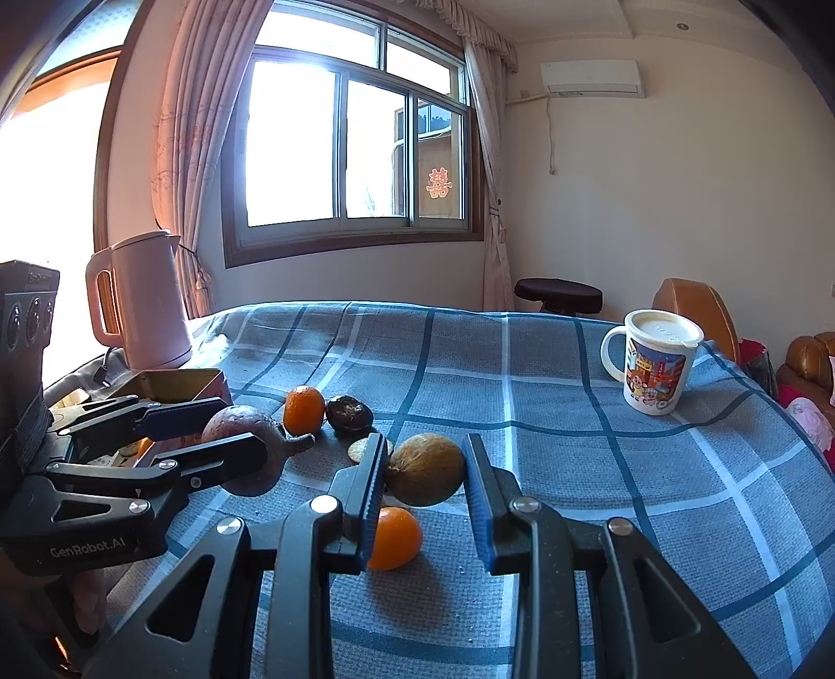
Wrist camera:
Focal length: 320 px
**Question:** Between the small brown round fruit located at column 427, row 465 and the pink kettle located at column 155, row 336, which is further from where the shot was taken?
**Answer:** The pink kettle

**Question:** Could a parallel gripper set to 0.4in close around the small brown round fruit located at column 427, row 465?
**Answer:** No

